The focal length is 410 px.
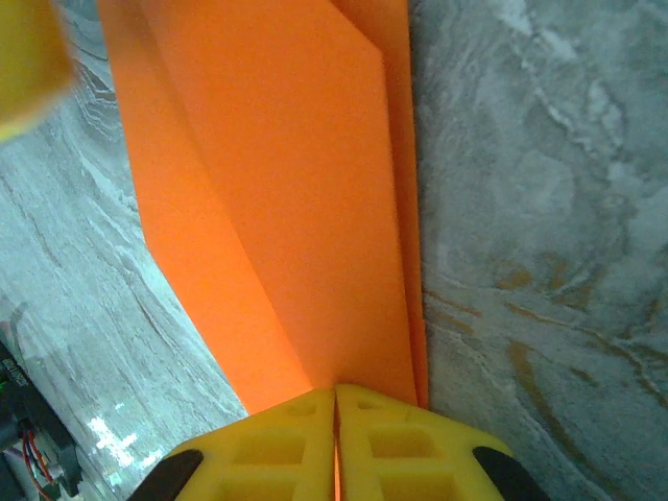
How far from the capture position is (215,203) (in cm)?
9.7

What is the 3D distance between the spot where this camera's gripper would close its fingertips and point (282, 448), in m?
0.024

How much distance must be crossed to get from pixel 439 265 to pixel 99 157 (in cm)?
12.4

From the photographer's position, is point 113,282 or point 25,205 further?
point 25,205

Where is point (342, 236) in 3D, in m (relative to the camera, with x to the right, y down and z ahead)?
(0.001, -0.003, 0.074)

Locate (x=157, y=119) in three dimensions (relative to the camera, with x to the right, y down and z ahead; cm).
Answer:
(-4.6, -3.4, 10.4)

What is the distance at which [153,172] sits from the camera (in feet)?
0.368

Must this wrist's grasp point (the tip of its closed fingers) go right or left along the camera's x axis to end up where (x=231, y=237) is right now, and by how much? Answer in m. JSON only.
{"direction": "left", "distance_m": 0.026}

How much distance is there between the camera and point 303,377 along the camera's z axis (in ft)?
0.314

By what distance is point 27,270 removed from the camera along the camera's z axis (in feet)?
0.796

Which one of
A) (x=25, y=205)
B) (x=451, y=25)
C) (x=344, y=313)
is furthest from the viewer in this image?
(x=25, y=205)

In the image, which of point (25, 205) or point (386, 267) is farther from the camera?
point (25, 205)

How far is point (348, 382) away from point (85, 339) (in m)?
0.181

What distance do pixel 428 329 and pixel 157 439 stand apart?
0.164 m

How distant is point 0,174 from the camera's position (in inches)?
8.56

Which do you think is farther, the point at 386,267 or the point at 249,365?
the point at 249,365

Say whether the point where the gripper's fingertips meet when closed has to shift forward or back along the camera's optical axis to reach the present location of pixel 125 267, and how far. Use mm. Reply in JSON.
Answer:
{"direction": "forward", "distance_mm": 56}

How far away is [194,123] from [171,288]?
6.1 centimetres

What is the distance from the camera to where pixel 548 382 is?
62 mm

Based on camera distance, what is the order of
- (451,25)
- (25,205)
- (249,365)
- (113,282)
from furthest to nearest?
(25,205)
(113,282)
(249,365)
(451,25)

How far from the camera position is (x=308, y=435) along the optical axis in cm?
6.9

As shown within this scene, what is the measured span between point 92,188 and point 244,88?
10.0cm

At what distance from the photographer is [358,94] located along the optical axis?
0.210ft

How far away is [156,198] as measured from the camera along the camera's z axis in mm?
116

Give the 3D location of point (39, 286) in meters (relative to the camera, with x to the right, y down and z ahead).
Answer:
(-0.173, 0.021, 0.236)

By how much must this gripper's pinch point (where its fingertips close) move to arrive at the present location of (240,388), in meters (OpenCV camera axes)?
(-0.029, 0.005, 0.025)

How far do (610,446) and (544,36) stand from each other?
0.058 meters
